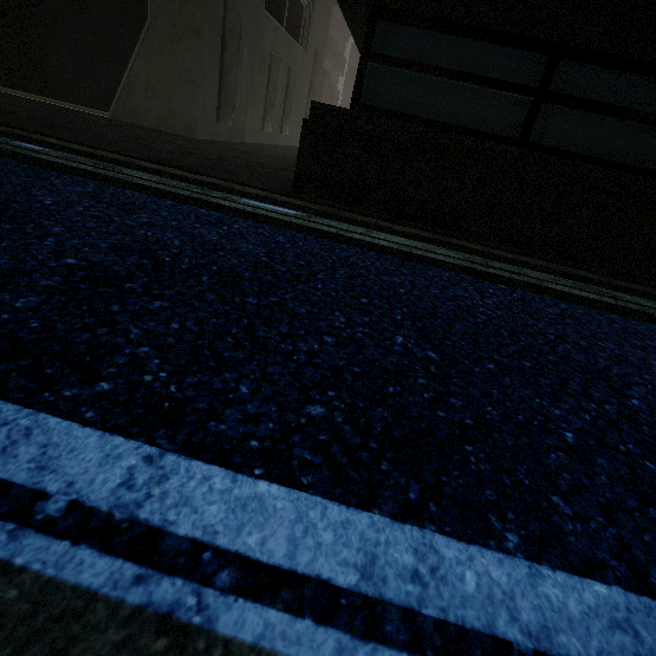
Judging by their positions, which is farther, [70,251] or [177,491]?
[70,251]

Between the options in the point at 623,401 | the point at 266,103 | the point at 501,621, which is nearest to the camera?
the point at 501,621

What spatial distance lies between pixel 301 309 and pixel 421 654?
1.35 metres

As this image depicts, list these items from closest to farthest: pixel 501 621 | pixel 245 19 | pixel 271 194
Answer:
pixel 501 621 → pixel 271 194 → pixel 245 19

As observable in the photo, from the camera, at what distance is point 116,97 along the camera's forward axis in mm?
8795

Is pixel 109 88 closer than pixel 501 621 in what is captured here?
No

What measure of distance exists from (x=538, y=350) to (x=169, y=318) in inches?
70.0

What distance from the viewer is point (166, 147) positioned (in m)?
6.10

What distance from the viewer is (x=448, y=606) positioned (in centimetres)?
72

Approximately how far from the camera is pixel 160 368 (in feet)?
3.88

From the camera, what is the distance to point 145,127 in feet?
29.0

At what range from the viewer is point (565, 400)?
1.55 metres

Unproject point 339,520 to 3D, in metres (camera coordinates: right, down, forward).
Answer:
(0.03, 0.43, 0.84)

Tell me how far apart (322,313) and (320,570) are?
119cm

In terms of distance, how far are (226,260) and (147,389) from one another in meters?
1.22

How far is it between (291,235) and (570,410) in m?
2.21

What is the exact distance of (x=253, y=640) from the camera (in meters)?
0.61

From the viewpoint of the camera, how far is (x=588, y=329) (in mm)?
2448

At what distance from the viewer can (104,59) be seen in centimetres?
857

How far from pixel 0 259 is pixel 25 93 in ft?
35.9

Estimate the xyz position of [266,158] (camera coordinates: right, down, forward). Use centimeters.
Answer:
(-130, -357, 804)

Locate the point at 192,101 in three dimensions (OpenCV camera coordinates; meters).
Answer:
(-3.06, -5.10, 8.55)

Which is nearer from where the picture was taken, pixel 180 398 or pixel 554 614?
pixel 554 614
